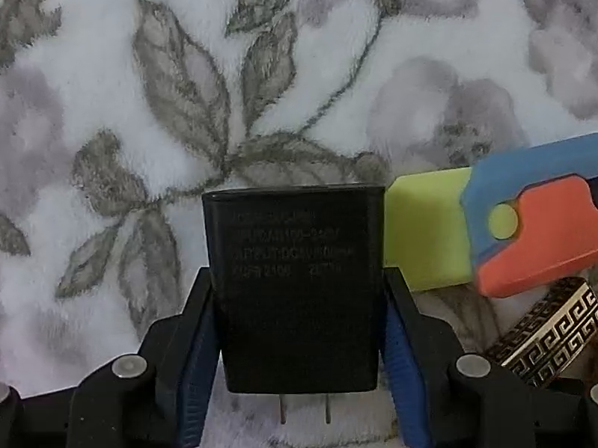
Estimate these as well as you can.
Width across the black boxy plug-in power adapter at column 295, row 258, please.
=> 39 millimeters, roughly.
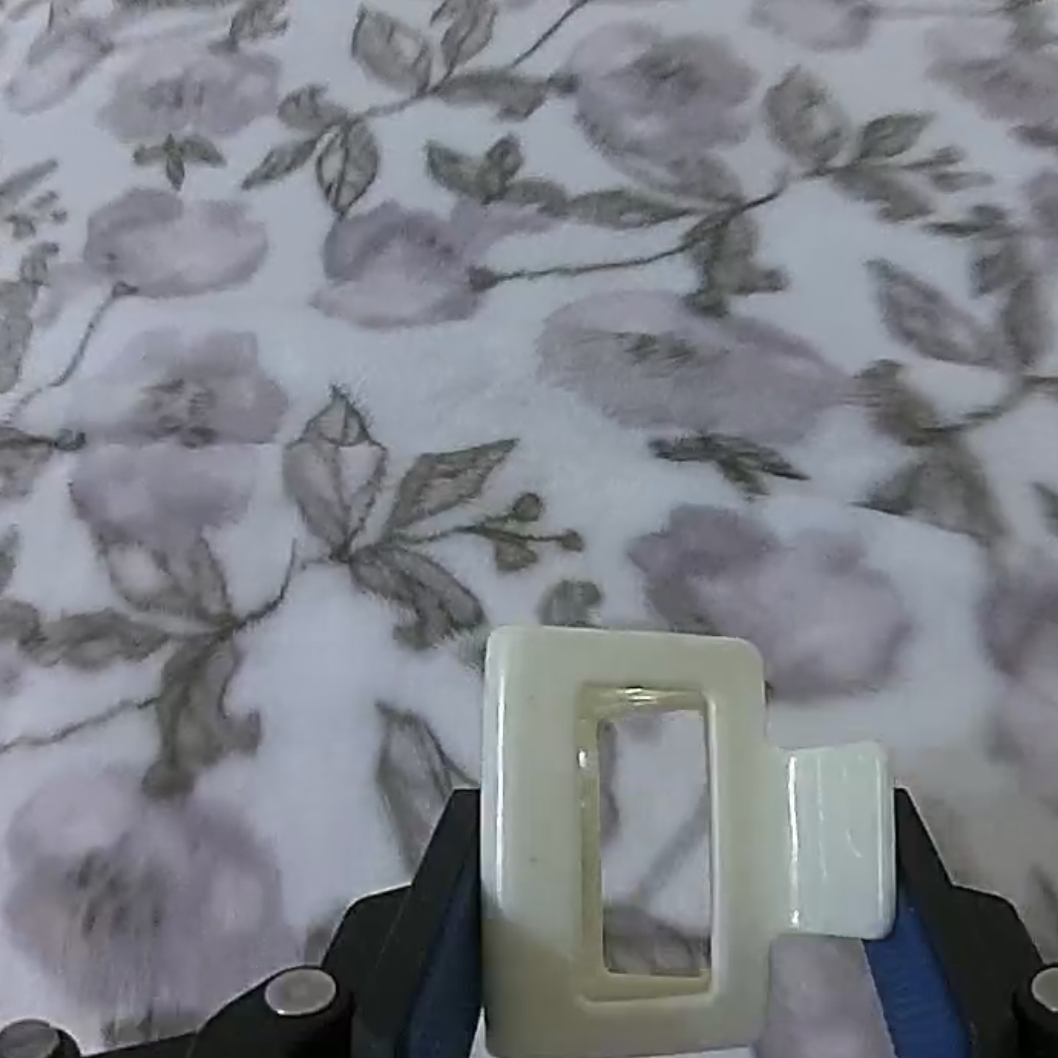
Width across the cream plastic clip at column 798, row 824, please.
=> 45 millimeters, roughly.
